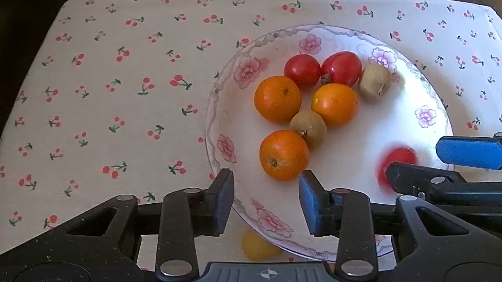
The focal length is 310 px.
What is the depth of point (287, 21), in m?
0.296
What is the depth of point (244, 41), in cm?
28.1
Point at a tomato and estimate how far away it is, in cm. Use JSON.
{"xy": [343, 67], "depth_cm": 23.2}
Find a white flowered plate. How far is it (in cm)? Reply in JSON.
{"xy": [411, 117], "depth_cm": 23.6}
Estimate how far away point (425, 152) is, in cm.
21.7
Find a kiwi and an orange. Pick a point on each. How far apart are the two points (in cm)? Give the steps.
Kiwi: pixel (306, 124), depth ≈ 20.5 cm
Orange: pixel (284, 154), depth ≈ 19.1 cm
Gap in the image plane ≈ 2.4 cm
Depth gap = 20.5 - 19.1 = 1.4 cm
Straight-line distance = sqrt(gap in the image plane^2 + depth gap^2) = sqrt(2.4^2 + 1.4^2) = 2.8 cm
